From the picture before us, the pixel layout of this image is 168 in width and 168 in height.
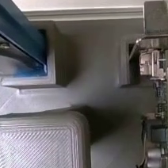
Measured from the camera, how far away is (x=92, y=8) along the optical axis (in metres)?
0.236

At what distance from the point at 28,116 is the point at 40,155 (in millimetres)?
11

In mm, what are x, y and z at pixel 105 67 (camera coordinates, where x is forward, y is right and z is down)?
(227, 16, -11)

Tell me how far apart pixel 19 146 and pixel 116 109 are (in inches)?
5.69

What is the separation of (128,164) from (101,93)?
0.179ft

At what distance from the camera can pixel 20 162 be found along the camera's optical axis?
0.085 meters

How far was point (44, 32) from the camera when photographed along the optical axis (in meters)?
0.192

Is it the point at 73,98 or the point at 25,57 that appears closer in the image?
the point at 25,57

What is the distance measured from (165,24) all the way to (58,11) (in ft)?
0.476

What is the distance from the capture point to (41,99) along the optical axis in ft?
0.748

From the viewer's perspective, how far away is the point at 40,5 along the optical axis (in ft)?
0.785

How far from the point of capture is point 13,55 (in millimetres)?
159

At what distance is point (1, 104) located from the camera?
22.9 centimetres

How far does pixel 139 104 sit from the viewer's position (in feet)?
0.733

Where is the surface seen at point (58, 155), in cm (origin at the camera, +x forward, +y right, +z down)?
(8.4, -0.7, 1.9)

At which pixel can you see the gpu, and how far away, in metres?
[161,117], 0.158 metres
